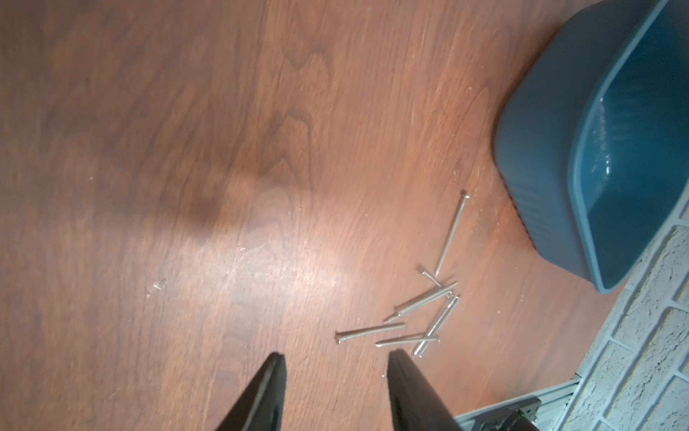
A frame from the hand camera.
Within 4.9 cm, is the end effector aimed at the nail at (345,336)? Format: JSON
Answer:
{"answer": false}
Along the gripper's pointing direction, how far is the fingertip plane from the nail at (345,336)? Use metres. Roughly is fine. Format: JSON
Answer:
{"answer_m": 0.08}
